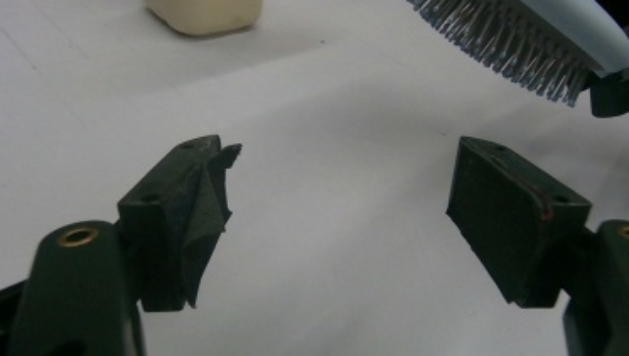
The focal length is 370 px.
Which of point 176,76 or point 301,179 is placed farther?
point 176,76

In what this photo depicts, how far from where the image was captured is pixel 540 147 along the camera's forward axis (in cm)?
27.1

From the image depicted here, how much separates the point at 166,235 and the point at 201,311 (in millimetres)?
81

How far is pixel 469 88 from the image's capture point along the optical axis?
12.47 inches

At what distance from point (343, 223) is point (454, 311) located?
0.215 ft

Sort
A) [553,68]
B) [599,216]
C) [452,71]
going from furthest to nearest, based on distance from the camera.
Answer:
1. [452,71]
2. [599,216]
3. [553,68]

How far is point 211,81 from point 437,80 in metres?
0.189

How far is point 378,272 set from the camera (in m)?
0.169

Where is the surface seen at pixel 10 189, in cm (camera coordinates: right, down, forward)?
(-13.7, 0.5, 16.7)

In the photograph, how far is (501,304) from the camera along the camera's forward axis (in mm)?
169

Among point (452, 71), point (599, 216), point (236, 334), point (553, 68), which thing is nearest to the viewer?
point (236, 334)

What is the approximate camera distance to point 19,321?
0.053 m

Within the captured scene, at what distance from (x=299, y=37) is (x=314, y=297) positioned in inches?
9.56

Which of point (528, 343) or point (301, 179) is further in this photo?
point (301, 179)

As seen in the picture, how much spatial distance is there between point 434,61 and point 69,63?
11.45 inches

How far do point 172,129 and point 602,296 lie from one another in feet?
0.679

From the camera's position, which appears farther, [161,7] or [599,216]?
[161,7]

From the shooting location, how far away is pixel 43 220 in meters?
0.159

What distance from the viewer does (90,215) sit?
0.539 ft

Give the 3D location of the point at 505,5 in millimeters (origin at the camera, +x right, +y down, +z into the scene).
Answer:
(81, -73, 154)

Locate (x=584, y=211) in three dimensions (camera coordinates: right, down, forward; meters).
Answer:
(0.055, 0.007, 0.073)

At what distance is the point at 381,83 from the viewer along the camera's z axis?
0.968ft

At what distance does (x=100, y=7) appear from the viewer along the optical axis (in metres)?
0.300
